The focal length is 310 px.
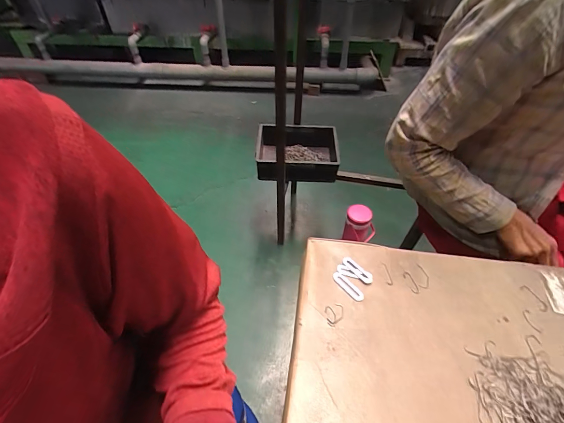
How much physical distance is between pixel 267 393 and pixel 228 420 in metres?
0.94

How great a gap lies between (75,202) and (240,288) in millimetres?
1261

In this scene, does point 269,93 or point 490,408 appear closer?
point 490,408

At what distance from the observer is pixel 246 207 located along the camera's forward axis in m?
1.68

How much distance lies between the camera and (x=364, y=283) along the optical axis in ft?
1.57

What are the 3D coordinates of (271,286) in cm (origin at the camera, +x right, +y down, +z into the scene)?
(-4.8, 33.3, 137.0)

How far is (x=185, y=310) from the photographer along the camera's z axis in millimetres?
275

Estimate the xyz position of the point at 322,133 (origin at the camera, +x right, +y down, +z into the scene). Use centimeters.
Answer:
(18.2, -34.8, 137.0)

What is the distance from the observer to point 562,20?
1.195 feet

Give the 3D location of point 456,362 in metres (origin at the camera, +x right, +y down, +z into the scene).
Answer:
(0.226, 0.197, 0.399)

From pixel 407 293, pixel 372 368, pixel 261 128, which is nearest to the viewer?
pixel 372 368

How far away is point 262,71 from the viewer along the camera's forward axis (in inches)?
97.10

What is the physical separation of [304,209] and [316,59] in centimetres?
156.4

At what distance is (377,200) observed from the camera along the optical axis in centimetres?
173.0

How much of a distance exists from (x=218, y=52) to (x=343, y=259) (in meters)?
2.53

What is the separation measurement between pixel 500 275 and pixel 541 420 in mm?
202

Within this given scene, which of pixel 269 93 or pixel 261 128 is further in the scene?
pixel 269 93

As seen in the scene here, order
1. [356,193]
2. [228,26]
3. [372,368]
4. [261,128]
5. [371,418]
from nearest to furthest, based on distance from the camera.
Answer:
[371,418] < [372,368] < [261,128] < [356,193] < [228,26]

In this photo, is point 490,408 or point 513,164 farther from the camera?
point 513,164

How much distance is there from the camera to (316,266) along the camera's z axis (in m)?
0.50

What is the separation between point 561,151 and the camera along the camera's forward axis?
0.52 metres

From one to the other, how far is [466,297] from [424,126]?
0.887 feet

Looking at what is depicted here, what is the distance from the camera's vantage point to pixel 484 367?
1.297ft
